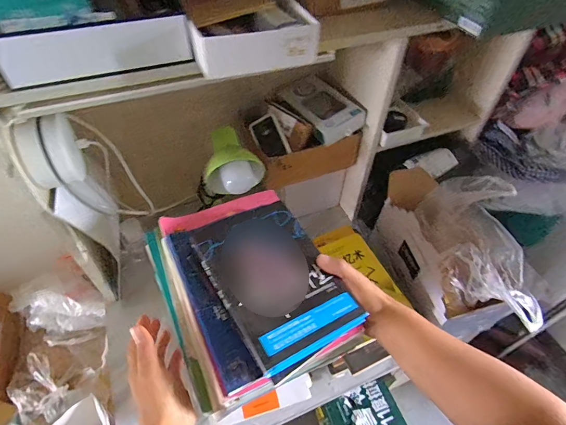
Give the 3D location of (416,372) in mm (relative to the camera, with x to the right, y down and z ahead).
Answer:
(152, 181, 388)

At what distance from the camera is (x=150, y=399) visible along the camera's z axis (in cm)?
33.8

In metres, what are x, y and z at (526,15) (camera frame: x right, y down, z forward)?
(0.420, -0.340, 0.591)

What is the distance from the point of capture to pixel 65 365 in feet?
2.439

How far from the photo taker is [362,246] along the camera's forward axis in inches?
27.14

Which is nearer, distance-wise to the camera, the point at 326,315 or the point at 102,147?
the point at 326,315

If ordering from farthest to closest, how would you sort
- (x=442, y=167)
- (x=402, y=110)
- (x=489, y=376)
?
(x=442, y=167) → (x=402, y=110) → (x=489, y=376)

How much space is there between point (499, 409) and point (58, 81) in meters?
0.606

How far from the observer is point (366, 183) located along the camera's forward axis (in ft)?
2.588

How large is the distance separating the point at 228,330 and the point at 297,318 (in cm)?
7.9

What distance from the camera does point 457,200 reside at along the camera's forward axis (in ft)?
2.083

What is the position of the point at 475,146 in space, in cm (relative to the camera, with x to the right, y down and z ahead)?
(44.9, -15.3, 79.7)

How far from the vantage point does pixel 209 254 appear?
40.5 cm

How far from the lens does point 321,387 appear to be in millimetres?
635

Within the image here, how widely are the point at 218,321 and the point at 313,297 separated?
0.110 m

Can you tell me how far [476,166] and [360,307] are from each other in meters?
0.595

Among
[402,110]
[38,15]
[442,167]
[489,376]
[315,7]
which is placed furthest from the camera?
[442,167]

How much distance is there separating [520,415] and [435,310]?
11.45 inches

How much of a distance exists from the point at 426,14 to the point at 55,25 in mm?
553

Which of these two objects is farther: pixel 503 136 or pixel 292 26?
pixel 503 136

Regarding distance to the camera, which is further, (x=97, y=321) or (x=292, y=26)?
(x=97, y=321)

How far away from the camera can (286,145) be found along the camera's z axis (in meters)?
0.688

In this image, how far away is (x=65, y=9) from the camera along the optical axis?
39.4cm
